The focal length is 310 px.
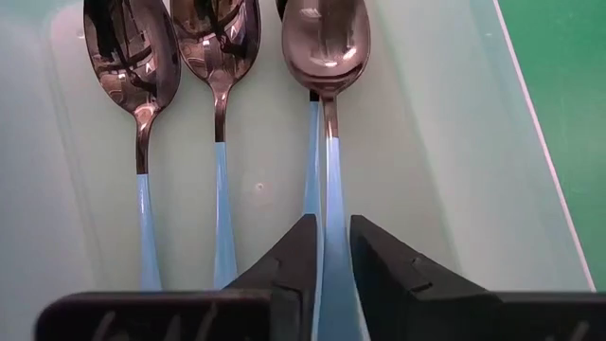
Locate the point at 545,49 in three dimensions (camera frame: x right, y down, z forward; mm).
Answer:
(130, -67, 164)

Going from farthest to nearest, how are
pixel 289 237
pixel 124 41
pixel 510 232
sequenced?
pixel 510 232 > pixel 124 41 > pixel 289 237

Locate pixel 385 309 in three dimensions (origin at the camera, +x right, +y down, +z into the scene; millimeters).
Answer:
(19, 31, 71)

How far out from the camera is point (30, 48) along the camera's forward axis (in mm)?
147

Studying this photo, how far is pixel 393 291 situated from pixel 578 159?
0.534 ft

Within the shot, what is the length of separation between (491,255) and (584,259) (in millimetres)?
50

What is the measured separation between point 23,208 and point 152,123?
72mm

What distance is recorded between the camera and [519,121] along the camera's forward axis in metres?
0.161

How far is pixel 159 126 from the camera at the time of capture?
148 millimetres

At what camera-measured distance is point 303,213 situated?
5.68 inches

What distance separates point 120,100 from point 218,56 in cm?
5.0

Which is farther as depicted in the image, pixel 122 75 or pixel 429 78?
pixel 429 78

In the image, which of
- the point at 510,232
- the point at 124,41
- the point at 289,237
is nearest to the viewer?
the point at 289,237

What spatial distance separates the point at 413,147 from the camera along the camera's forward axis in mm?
157

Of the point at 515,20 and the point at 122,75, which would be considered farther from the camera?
the point at 515,20

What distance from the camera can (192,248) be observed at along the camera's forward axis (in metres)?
0.147

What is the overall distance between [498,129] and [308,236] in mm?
132

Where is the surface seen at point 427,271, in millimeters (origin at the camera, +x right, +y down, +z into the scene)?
(26, 21, 65)

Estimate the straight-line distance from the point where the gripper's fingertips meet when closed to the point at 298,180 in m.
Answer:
0.045

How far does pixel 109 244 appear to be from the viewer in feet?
0.473

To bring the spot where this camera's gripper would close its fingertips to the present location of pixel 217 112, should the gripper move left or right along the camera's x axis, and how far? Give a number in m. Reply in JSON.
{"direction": "left", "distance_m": 0.051}

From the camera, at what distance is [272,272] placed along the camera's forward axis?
0.212ft

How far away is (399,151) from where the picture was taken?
15.6 cm

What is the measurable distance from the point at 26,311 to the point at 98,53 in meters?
0.124

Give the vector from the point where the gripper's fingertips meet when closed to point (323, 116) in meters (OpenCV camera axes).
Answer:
(-0.002, -0.046, 0.036)

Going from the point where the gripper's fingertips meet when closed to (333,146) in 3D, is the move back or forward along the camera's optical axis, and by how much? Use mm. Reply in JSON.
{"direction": "forward", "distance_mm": 27}

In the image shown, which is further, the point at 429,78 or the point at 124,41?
the point at 429,78
